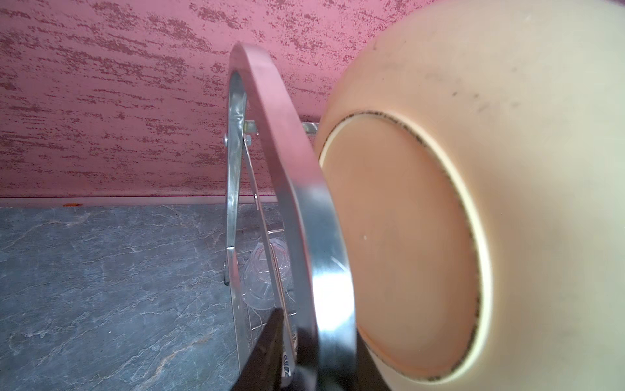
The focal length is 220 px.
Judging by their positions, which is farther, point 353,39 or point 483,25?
point 353,39

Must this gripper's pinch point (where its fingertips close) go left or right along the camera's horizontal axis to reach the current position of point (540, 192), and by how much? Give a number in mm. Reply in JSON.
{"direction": "right", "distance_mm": 55}

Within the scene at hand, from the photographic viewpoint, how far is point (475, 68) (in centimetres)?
6.2

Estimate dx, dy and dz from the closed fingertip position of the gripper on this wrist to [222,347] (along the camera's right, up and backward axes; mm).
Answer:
(-143, -186, -269)

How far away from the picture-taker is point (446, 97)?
0.067 meters

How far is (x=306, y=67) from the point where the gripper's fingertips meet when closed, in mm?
347

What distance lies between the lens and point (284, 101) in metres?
0.080

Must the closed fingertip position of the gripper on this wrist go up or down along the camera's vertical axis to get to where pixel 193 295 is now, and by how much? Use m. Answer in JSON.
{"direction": "down", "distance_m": 0.118}

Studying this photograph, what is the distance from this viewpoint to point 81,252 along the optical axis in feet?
1.234

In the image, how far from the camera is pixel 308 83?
36.8cm

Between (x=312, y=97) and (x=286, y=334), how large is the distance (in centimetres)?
34.2

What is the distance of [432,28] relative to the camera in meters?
0.075

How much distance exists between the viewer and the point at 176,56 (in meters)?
0.295

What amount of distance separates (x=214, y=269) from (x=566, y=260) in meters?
0.466

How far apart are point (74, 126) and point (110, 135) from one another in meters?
0.042

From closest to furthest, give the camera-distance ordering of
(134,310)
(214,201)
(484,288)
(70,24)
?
(484,288), (70,24), (134,310), (214,201)

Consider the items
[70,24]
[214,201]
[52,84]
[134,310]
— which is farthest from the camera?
[214,201]

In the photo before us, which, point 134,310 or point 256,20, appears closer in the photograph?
point 256,20

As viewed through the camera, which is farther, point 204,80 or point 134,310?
point 134,310

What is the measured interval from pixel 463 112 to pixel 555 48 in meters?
0.021

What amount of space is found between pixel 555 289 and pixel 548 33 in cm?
5.8

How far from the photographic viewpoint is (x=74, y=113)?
32.1 centimetres

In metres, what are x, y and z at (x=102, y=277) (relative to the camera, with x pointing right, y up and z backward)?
(-0.347, -0.130, -0.366)

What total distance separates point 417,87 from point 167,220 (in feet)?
1.670

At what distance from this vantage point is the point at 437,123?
0.226 feet

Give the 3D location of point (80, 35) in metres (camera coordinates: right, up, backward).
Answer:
(-0.269, 0.174, -0.256)

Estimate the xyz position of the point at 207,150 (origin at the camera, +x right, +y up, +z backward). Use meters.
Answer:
(-0.199, 0.079, -0.427)
